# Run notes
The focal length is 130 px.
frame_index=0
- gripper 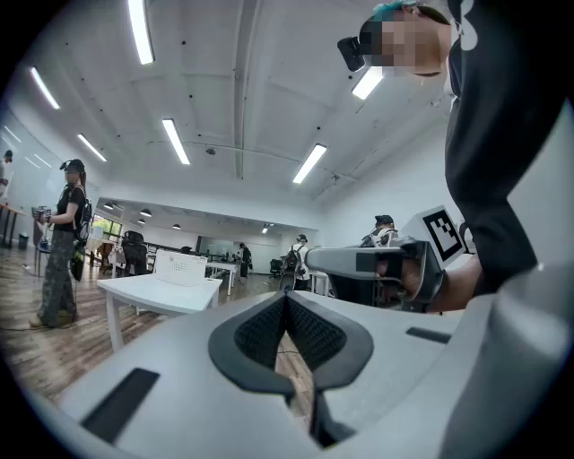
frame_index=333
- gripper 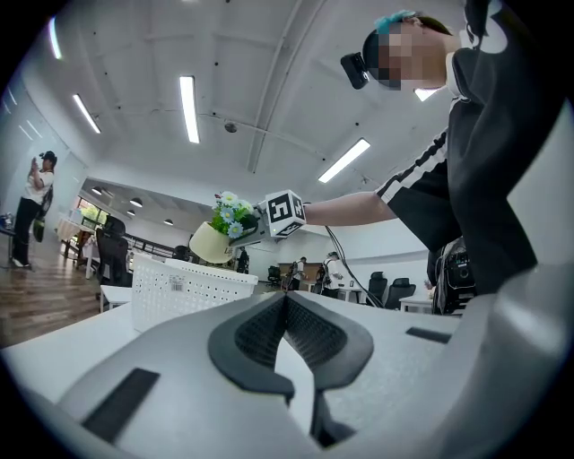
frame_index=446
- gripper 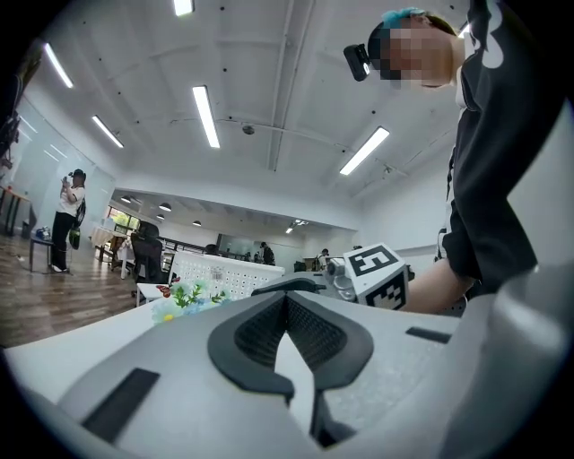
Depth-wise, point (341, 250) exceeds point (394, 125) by 2.74 metres.
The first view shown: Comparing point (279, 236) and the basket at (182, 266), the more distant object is point (279, 236).
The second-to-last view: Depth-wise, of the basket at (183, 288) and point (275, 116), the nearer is the basket at (183, 288).
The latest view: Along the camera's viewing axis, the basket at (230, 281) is 0.34 metres out.
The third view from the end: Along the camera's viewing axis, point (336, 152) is 2.67 metres out.
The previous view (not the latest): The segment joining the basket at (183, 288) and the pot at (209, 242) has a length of 0.12 metres.
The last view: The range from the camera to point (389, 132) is 1.39 metres.
